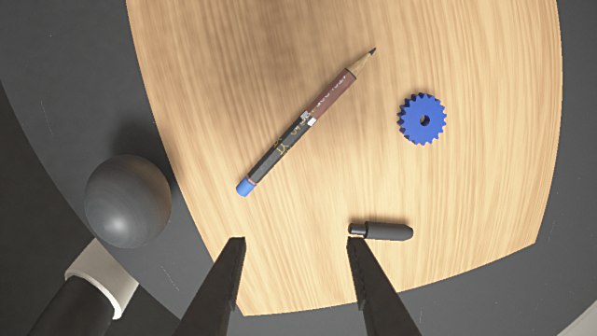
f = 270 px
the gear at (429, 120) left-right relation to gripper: Right
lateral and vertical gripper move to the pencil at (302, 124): Right 0.4 centimetres; up 4.2 centimetres
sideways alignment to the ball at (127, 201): Left 10.1 centimetres
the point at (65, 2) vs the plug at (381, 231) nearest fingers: The plug at (381, 231)
